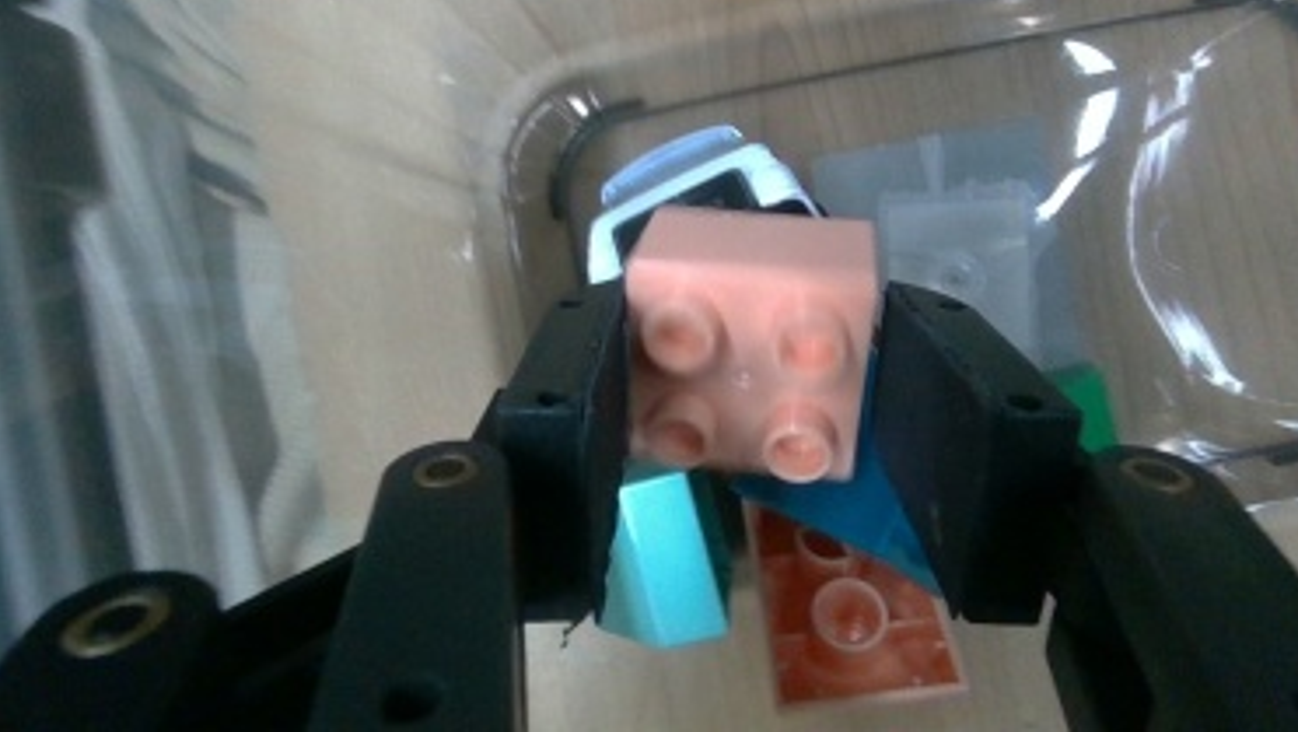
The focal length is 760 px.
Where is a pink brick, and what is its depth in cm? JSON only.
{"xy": [753, 285], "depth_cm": 9.6}
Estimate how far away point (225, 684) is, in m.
0.057
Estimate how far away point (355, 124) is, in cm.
17.9
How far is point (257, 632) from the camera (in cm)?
6.2
